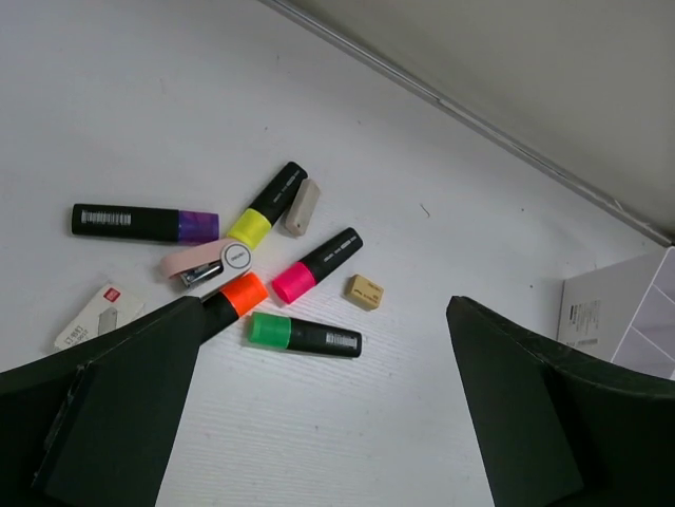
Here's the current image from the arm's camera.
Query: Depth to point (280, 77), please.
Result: Around 43.9 cm.
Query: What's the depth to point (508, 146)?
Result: Point (508, 146) sits about 61.1 cm away.
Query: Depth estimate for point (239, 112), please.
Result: Roughly 40.1 cm.
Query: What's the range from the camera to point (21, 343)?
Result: The depth is 26.9 cm.
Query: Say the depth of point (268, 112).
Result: It's about 41.8 cm away.
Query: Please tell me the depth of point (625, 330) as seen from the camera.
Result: Around 45.5 cm.
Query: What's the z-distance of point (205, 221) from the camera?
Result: Close to 33.7 cm.
